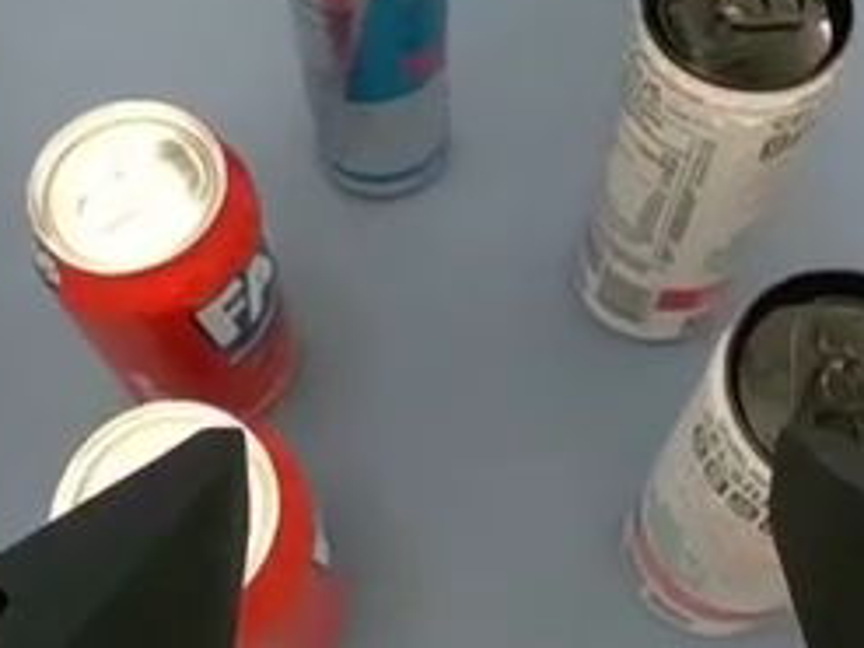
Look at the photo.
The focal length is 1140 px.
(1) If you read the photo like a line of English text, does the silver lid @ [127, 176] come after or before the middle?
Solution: before
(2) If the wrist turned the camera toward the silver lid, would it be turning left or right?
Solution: left
